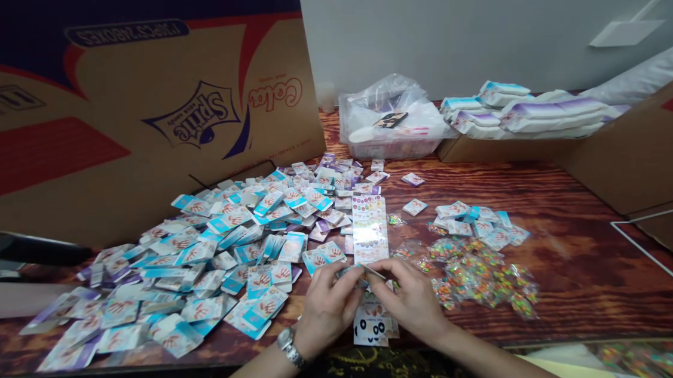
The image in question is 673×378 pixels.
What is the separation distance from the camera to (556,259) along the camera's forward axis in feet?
1.363

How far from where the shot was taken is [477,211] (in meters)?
0.446

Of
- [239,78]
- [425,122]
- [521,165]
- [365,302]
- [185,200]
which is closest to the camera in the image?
[365,302]

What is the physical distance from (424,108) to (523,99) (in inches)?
11.07

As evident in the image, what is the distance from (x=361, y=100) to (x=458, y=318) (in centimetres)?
87.8

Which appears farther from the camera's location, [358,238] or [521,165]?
[521,165]

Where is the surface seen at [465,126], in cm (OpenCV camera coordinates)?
(37.2, -23.7, 53.5)

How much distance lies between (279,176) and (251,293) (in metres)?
0.365

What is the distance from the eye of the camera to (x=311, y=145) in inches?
25.64

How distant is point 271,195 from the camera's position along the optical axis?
1.406 feet

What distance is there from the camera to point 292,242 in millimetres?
419

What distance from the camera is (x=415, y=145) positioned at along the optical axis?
24.17 inches

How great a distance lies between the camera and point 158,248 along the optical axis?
1.282 ft

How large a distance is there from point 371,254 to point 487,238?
285mm

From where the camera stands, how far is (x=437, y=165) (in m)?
0.650

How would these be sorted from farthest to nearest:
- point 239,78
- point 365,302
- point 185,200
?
1. point 185,200
2. point 239,78
3. point 365,302

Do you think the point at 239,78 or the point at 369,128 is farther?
the point at 369,128

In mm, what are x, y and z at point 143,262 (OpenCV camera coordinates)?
(-383, 195, 377)

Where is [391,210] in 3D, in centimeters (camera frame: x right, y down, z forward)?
(15.6, 8.0, 52.0)

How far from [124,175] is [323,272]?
0.787 meters

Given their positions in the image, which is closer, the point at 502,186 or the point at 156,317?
the point at 156,317

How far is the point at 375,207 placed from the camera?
0.484 metres

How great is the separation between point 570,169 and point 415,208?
0.587 metres
